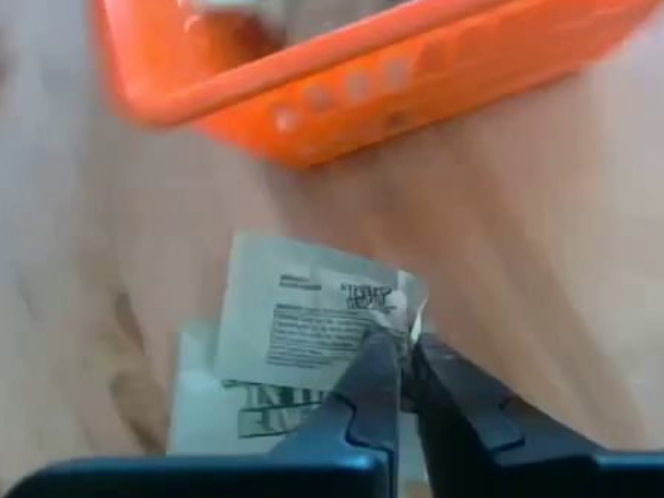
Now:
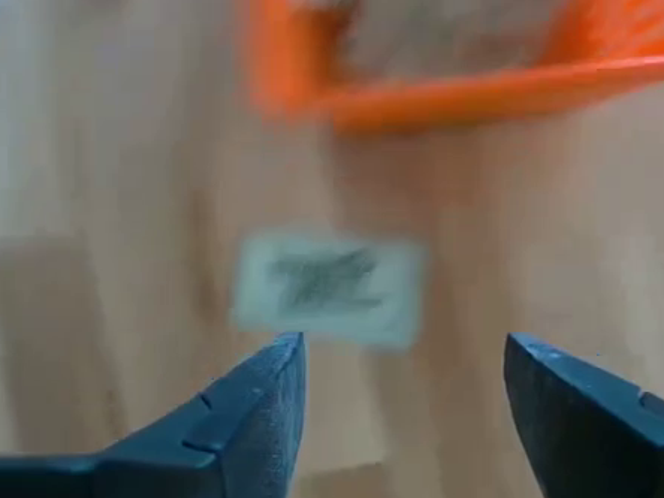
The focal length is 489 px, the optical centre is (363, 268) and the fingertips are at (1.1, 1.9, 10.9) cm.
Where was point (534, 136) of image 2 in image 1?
[544, 113]
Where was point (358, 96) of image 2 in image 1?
[236, 70]
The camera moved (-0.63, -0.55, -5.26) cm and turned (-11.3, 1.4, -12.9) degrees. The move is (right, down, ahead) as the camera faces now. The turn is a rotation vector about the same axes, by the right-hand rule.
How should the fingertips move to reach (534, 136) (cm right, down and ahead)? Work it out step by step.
In image 1: (544, 113)
Lens distortion: small
With the camera's turn undone = (544, 113) rotated by (11.3, -1.4, 12.9) degrees = (587, 49)
Parallax in y = 49 - 136 = -87 px
Pixels from centre = 49 - 268 = -219 px
Depth = (focal length * move down - pixels from centre * move ahead) / parallax = (489 * (-0.55) - (-219) * (-5.26)) / (-87) = (-268.95 - 1151.94) / (-87) = -1420.89 / (-87) = 16.3 cm
Right of the camera = (x - centre x) * depth / focal length = (534 - 363) * 16.3 / 489 = 5.7 cm
Down from the camera = (y - centre y) * depth / focal length = (136 - 268) * 16.3 / 489 = -4.4 cm
From the fingertips = (right, down, depth) - fingertips = (5.7, -4.4, 16.3) - (1.1, 1.9, 10.9) = (4.6, -6.3, 5.4) cm
Between the fingers? no
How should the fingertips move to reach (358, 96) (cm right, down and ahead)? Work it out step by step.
In image 1: (236, 70)
Lens distortion: small
With the camera's turn undone = (236, 70) rotated by (11.3, -1.4, 12.9) degrees = (273, -84)
Parallax in y = -84 - 96 = -180 px
Pixels from centre = -84 - 268 = -352 px
Depth = (focal length * move down - pixels from centre * move ahead) / parallax = (489 * (-0.55) - (-352) * (-5.26)) / (-180) = (-268.95 - 1851.52) / (-180) = -2120.47 / (-180) = 11.8 cm
Right of the camera = (x - centre x) * depth / focal length = (358 - 363) * 11.8 / 489 = -0.1 cm
Down from the camera = (y - centre y) * depth / focal length = (96 - 268) * 11.8 / 489 = -4.2 cm
From the fingertips = (right, down, depth) - fingertips = (-0.1, -4.2, 11.8) - (1.1, 1.9, 10.9) = (-1.2, -6.1, 0.9) cm
Between the fingers? no
